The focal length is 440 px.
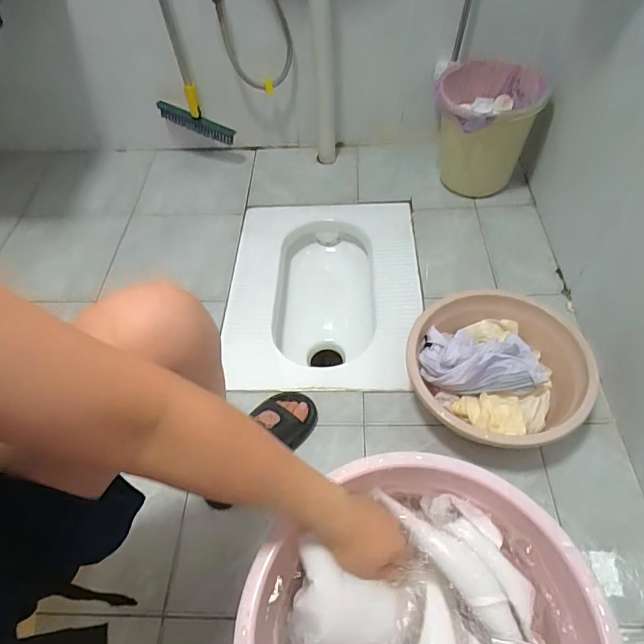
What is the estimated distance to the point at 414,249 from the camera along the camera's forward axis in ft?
3.75

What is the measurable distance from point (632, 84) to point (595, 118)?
94mm

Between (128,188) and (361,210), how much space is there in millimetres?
772

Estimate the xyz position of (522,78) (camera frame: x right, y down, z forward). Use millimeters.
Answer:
(504, -609, 1125)

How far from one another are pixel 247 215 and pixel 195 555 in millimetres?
869

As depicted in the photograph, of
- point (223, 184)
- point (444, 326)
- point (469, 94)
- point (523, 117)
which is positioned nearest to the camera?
point (444, 326)

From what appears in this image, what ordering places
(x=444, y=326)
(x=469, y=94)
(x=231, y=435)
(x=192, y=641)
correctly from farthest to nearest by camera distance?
1. (x=469, y=94)
2. (x=444, y=326)
3. (x=192, y=641)
4. (x=231, y=435)

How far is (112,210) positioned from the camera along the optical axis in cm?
145.3

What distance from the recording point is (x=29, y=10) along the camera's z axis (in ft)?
3.62

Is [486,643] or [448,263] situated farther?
[448,263]

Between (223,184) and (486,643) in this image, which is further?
(223,184)

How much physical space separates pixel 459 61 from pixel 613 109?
1.259ft

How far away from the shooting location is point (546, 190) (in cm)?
114.8

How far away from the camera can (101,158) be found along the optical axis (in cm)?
141.6

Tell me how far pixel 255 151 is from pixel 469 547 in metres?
1.28

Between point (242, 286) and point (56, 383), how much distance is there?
112.0cm

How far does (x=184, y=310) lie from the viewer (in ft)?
1.25

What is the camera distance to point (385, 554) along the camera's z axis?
1.372 feet

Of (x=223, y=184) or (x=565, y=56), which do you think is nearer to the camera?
(x=565, y=56)

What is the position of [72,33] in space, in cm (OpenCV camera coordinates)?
(-62.6, -72.3, 114.9)

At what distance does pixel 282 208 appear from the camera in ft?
4.08

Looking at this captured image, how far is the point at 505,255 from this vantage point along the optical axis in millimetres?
1103

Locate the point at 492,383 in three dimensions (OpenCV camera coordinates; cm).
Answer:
(28.6, 10.3, 73.5)
